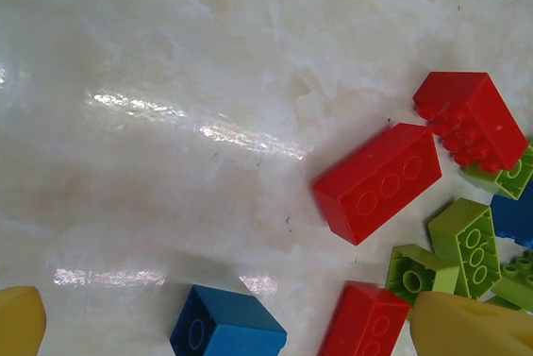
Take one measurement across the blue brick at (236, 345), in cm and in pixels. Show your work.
Physical span ≈ 5.0 cm
Opposite edges: (173, 332), (277, 354)
Span in pixels = √((277 − 173)² + (354 − 332)²) = 106 px
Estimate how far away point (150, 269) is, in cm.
16.8
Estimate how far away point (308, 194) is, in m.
0.194
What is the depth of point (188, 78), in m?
0.154
